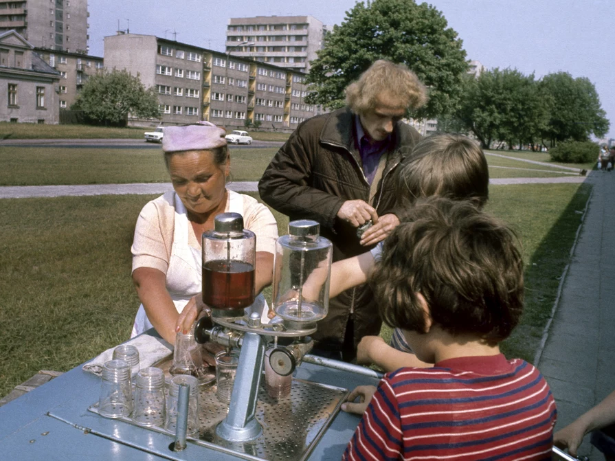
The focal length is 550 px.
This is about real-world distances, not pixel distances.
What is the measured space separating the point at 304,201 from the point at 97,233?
5687mm

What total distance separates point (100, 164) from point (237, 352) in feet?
57.1

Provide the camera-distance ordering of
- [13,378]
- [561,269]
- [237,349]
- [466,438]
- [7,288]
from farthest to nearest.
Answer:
[561,269] > [7,288] > [13,378] > [237,349] > [466,438]

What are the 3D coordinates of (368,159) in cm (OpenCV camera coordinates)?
(29, -34, 265)

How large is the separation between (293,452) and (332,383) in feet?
1.32

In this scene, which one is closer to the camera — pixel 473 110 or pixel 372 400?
pixel 372 400

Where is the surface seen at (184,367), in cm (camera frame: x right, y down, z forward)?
(-34, 38, 152)

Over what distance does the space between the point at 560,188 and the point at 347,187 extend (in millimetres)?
18085

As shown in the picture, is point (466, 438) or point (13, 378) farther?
point (13, 378)

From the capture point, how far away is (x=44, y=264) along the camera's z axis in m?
5.85

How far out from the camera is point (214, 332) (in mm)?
1274

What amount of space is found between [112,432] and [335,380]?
659mm

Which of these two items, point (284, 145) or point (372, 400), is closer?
point (372, 400)

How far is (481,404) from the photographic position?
1.03 m

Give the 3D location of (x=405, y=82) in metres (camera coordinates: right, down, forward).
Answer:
(0.44, -0.67, 2.51)

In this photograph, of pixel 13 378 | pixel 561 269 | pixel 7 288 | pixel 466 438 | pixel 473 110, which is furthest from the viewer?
pixel 473 110

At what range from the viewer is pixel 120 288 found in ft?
17.0

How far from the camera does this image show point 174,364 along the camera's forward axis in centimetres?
154

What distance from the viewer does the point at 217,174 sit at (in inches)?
83.1

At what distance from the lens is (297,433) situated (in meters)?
1.31

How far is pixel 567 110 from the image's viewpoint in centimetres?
6181

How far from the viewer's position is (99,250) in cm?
655

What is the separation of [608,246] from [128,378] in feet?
29.8
